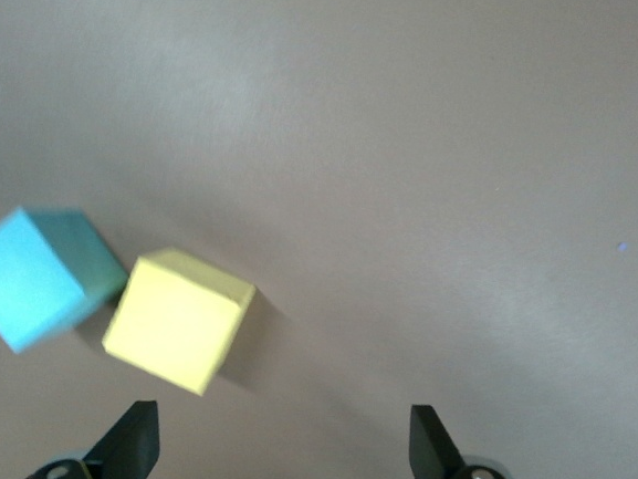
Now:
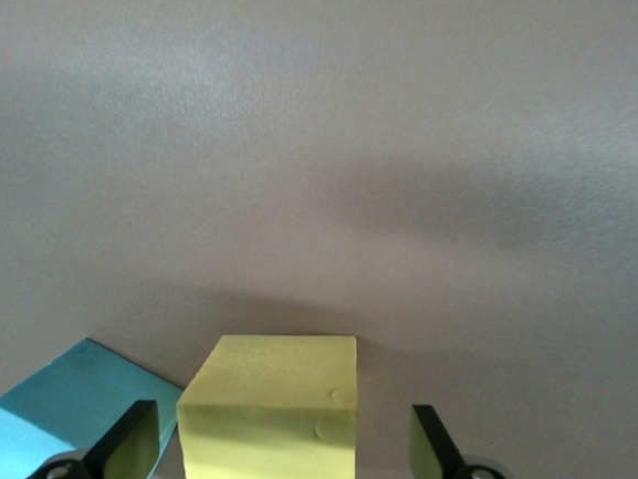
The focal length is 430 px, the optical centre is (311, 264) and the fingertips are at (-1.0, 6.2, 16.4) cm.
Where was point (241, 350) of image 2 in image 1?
[183, 259]
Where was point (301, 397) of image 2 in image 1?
[211, 288]
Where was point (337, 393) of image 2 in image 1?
[233, 295]
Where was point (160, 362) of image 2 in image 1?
[122, 249]
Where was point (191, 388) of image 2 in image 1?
[148, 259]
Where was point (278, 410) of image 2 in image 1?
[195, 287]
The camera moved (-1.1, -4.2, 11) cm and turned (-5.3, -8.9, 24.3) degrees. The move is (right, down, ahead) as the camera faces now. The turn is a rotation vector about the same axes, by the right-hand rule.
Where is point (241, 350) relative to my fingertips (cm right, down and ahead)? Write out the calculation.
Match in image 1: (183, 259)
Lens distortion: small
Without the rotation = (183, 259) rotated by (5.3, 8.9, -24.3) degrees = (252, 259)
Disparity in y = 259 - 350 = -91 px
Pixels from centre = 259 - 264 = -5 px
Depth = (focal length · move down - pixels from centre · move ahead) / disparity = (430 · (-4.2) - (-5) · 11) / (-91) = (-1806 - (-55)) / (-91) = -1751 / (-91) = 19.2 cm
Right of the camera = (x - centre x) · depth / focal length = (241 - 311) · 19.2 / 430 = -3.1 cm
Down from the camera = (y - centre y) · depth / focal length = (350 - 264) · 19.2 / 430 = 3.8 cm
From the fingertips = (right, down, depth) - fingertips = (-3.1, 3.8, 19.2) - (-1.0, 6.2, 16.4) = (-2.1, -2.4, 2.8) cm
Between the fingers? no
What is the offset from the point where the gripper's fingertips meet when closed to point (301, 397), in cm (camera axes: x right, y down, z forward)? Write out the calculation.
Match in image 1: (211, 288)
Lens distortion: small
Without the rotation = (211, 288) rotated by (5.3, 8.9, -24.3) degrees = (288, 273)
Disparity in y = 273 - 397 = -124 px
Pixels from centre = 273 - 264 = 9 px
Depth = (focal length · move down - pixels from centre · move ahead) / disparity = (430 · (-4.2) - 9 · 11) / (-124) = (-1806 - 99) / (-124) = -1905 / (-124) = 15.4 cm
Right of the camera = (x - centre x) · depth / focal length = (301 - 311) · 15.4 / 430 = -0.4 cm
Down from the camera = (y - centre y) · depth / focal length = (397 - 264) · 15.4 / 430 = 4.8 cm
From the fingertips = (right, down, depth) - fingertips = (-0.4, 4.8, 15.4) - (-1.0, 6.2, 16.4) = (0.6, -1.4, -1.0) cm
Between the fingers? maybe
